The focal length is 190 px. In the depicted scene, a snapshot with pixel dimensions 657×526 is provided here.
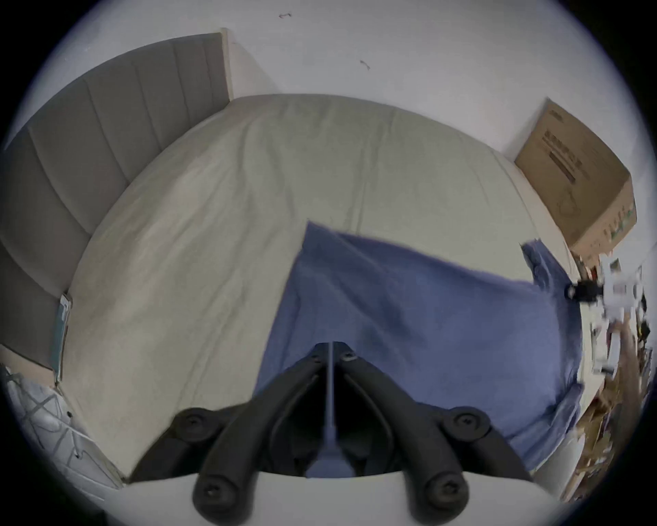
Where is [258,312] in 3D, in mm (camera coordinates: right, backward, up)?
(-70, -183, -49)

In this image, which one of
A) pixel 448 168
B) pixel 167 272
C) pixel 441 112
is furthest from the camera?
pixel 441 112

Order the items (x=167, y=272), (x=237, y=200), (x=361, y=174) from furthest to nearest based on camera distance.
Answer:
(x=361, y=174)
(x=237, y=200)
(x=167, y=272)

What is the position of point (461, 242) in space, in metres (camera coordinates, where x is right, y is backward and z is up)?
(0.207, -0.258, 0.034)

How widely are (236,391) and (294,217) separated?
21.0 cm

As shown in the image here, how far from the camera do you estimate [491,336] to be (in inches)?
7.35

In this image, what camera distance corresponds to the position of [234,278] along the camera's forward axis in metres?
0.197

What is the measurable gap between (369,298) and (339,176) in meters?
0.208

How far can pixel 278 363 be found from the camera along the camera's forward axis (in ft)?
0.523

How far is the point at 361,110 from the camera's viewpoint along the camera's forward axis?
1.713ft

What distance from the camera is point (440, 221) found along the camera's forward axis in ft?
0.900

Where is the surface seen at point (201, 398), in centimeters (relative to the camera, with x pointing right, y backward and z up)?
(-12.3, -13.1, -12.9)

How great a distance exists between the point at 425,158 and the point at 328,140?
22.9 cm

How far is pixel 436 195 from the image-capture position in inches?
12.17

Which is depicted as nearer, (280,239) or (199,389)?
(199,389)

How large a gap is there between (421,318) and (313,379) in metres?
0.153

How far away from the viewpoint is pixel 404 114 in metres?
0.572

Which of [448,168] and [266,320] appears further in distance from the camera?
[448,168]

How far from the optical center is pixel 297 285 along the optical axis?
19.8 cm

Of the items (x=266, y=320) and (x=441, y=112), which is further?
(x=441, y=112)

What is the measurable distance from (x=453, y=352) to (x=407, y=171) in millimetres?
324

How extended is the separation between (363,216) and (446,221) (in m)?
0.145

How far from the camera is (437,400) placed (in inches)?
5.85
